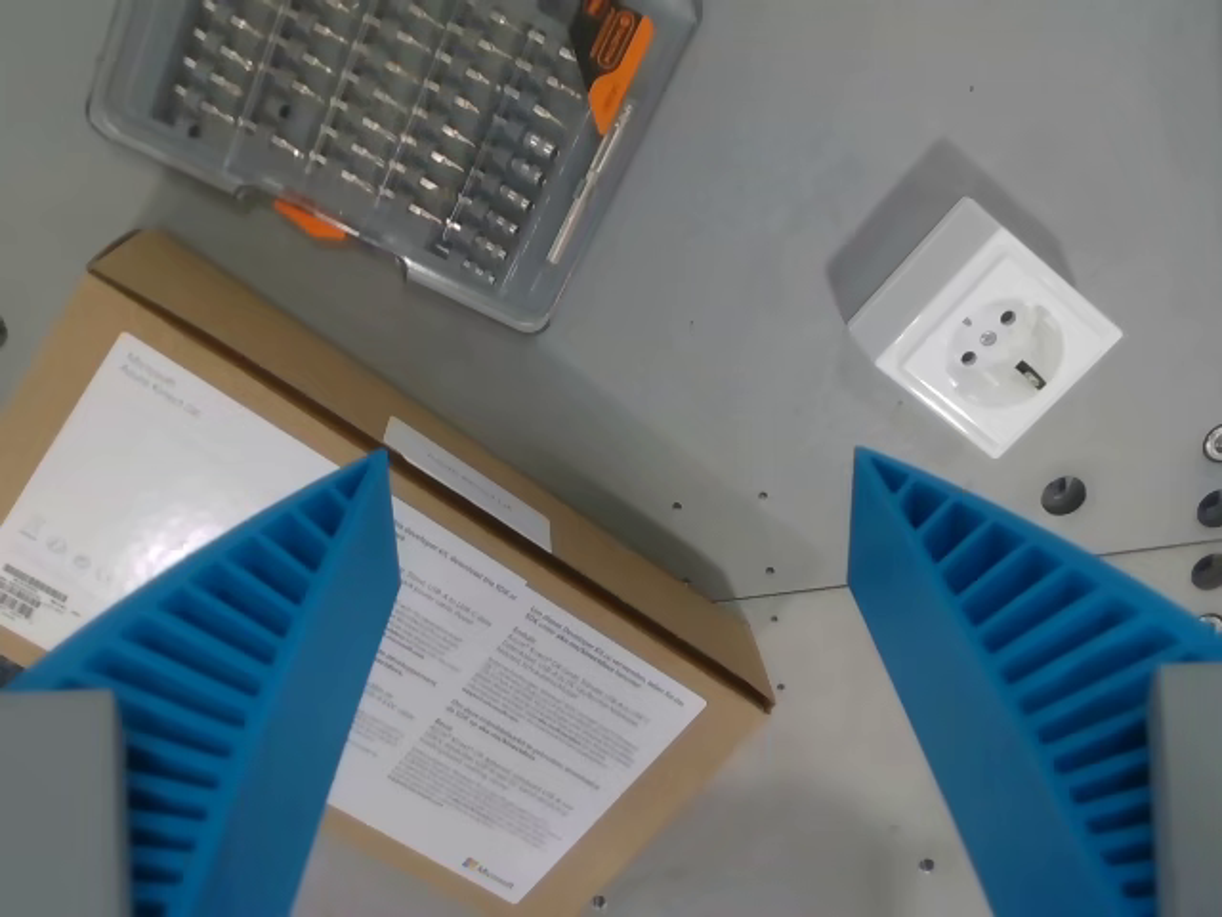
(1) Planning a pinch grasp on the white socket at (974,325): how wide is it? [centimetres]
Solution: 7.4 cm
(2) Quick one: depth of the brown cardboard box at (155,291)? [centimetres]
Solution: 38.8 cm
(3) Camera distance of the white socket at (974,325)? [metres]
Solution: 0.405 m
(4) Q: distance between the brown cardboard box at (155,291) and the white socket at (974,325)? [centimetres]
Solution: 28.0 cm
